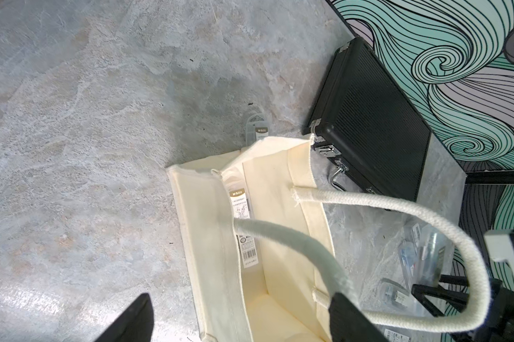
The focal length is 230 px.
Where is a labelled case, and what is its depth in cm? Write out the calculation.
Position in the image: (370, 129)
Edge pixels: (326, 76), (416, 198)
Size in pixels = √((416 - 326)² + (198 - 76)²) = 152 px
Real size ≈ 31.5 cm
Depth = focal length × real size / size in pixels = 230 × 31.5 / 152 = 47.7 cm
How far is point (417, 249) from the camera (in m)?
0.604
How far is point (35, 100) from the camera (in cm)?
26.3
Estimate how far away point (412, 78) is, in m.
0.615
